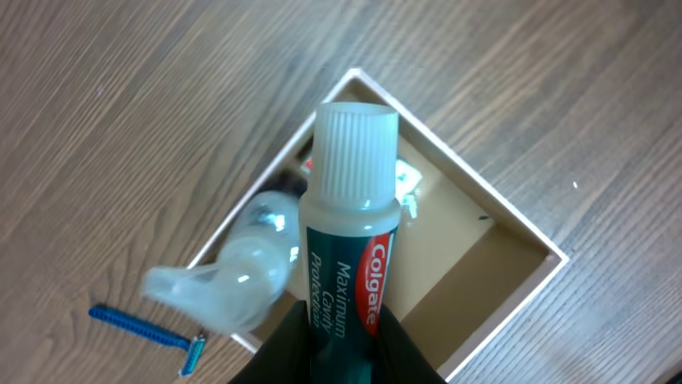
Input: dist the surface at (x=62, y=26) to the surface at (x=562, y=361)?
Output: roughly 566 mm
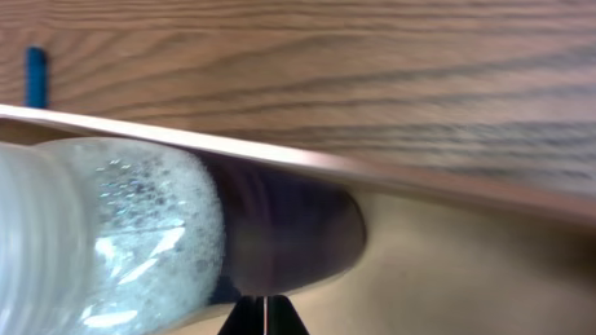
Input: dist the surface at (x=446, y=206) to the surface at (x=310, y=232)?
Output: roughly 54 mm
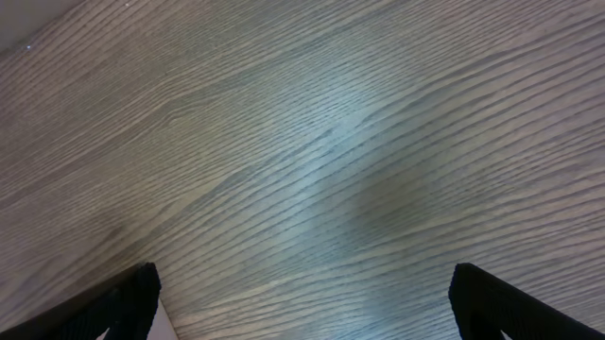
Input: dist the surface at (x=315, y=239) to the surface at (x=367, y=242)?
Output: roughly 51 mm
